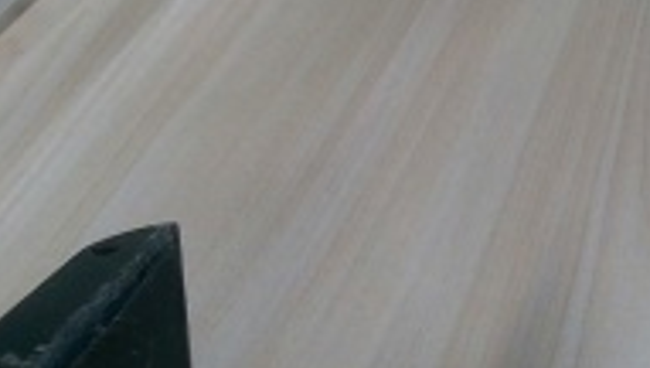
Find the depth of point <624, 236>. Roughly 6.5 in from the viewpoint.
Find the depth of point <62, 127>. Roughly 7.2 in from the viewpoint.
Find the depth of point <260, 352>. Roughly 5.9 in from the viewpoint.
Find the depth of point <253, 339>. Roughly 6.0 in from the viewpoint.
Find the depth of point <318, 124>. Roughly 7.2 in from the viewpoint.
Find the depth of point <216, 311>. Roughly 6.1 in from the viewpoint.
